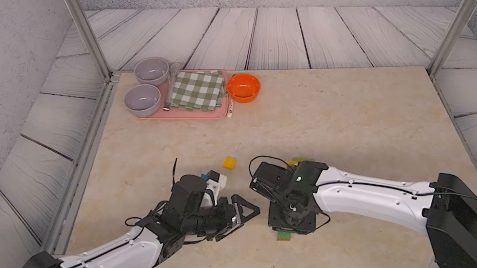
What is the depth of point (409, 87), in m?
1.202
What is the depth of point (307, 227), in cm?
73.3
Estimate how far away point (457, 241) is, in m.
0.435
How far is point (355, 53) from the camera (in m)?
1.220
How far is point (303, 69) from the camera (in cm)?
126.2
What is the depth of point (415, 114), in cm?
112.1
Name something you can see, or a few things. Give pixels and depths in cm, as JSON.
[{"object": "orange bowl", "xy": [242, 88], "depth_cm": 113.2}, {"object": "pink tray", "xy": [166, 111], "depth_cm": 111.6}, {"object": "green checkered cloth", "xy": [204, 90], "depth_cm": 116.6}]
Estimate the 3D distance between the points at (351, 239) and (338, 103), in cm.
44.4
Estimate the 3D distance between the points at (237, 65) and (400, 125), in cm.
58.2
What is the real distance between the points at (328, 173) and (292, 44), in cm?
67.4
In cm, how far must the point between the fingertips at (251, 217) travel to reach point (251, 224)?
7.7
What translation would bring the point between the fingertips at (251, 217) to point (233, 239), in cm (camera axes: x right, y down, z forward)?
-4.3, 7.0, 3.8
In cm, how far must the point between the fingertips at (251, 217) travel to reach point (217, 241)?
9.6
